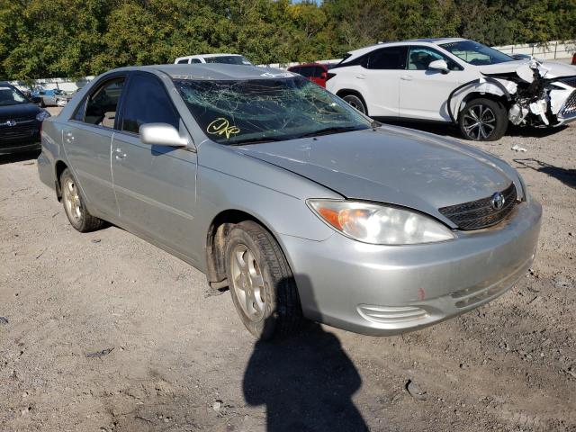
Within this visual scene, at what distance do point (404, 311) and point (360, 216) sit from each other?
1.73ft

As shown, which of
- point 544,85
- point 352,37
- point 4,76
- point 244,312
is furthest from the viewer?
point 352,37

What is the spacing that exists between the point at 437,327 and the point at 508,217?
0.81m

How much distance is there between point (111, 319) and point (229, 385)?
1.24 metres

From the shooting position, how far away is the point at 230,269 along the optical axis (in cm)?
337

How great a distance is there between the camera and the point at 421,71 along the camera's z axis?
9.52 metres

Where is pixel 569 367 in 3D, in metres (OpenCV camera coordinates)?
(1.51, 0.82, 2.87)

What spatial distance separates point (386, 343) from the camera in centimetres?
322

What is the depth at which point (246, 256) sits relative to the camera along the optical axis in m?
3.24

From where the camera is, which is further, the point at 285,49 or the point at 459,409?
the point at 285,49

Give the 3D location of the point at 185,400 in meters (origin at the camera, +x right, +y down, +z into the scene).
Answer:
(-0.54, 0.97, 2.79)

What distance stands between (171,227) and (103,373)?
110 centimetres

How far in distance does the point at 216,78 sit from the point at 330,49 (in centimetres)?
4458

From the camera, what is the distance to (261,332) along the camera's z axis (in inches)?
126

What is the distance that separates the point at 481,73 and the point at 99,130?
6526 mm

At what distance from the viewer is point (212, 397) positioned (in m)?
2.81

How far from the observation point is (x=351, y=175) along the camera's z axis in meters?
2.95

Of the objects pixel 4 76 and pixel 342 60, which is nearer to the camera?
pixel 342 60

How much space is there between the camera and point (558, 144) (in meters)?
8.45

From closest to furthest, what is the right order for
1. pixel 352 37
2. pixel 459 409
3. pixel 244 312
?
pixel 459 409 → pixel 244 312 → pixel 352 37

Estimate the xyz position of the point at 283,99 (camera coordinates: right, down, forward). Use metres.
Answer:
(-0.03, -0.90, 4.11)

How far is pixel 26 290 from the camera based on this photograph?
169 inches

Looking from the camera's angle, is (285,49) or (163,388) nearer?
(163,388)
